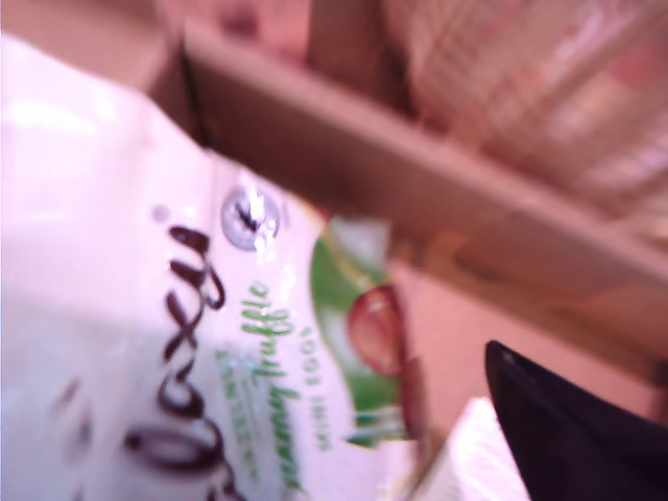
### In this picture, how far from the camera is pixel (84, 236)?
Approximately 9.2 cm.

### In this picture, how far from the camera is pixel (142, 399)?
Approximately 9.6 cm.

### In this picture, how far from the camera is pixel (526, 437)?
Approximately 10.7 cm.

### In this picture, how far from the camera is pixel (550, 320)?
Approximately 16.9 cm.

